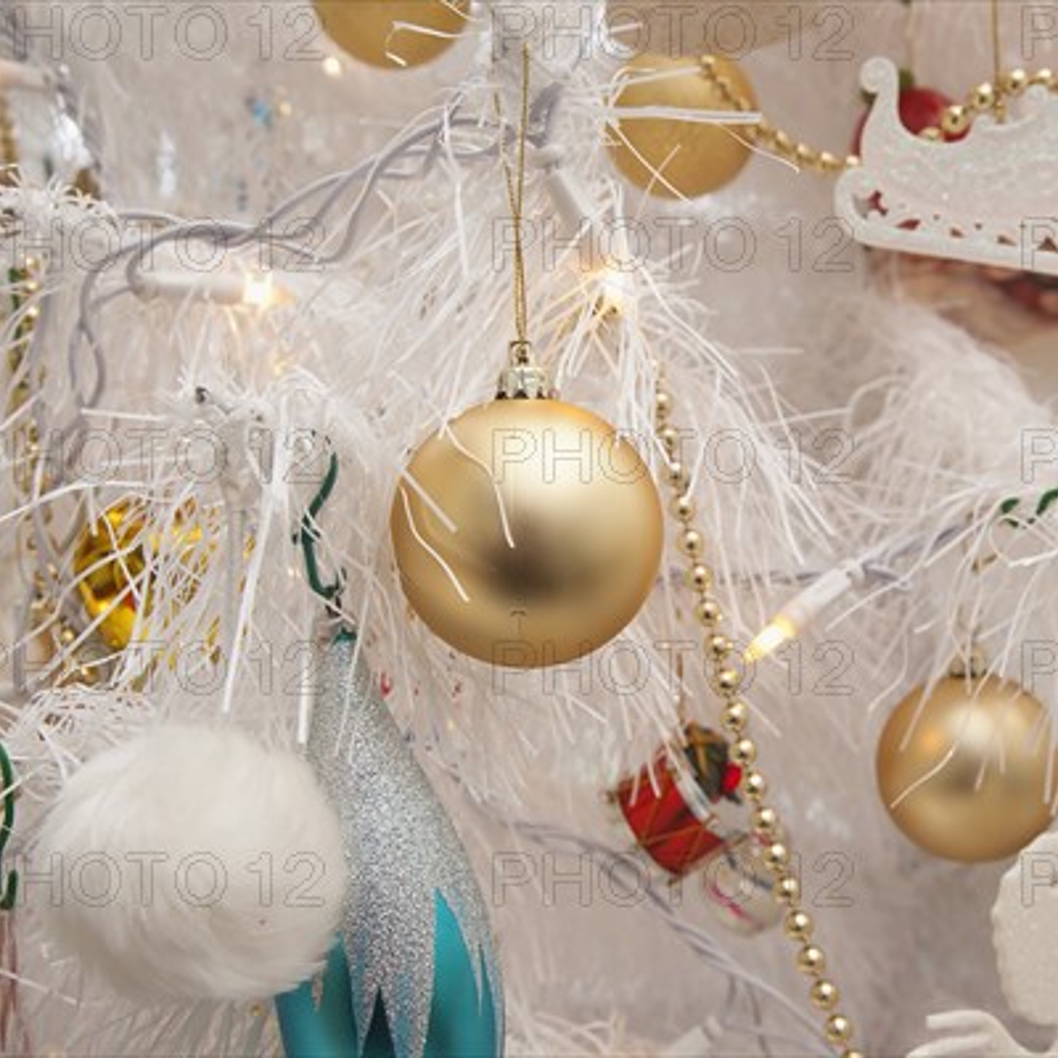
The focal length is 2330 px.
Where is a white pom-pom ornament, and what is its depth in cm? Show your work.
Pixel: (194, 866)
Edges: (38, 847), (345, 884)
Size in pixels = √((345 - 38)² + (884 - 847)²) = 309 px
Physical size ≈ 6.7 cm
Distance = focal length × physical size / size in pixels = 2330 × 6.7 / 309 = 50.5 cm
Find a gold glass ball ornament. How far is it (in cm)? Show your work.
Pixel: (527, 532)
Edges: (406, 588), (649, 474)
Size in pixels = √((649 - 406)² + (588 - 474)²) = 268 px
Physical size ≈ 6.1 cm
Distance = focal length × physical size / size in pixels = 2330 × 6.1 / 268 = 53.0 cm
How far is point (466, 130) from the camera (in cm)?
56.8
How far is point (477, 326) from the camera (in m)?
0.571
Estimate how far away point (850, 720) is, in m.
0.710
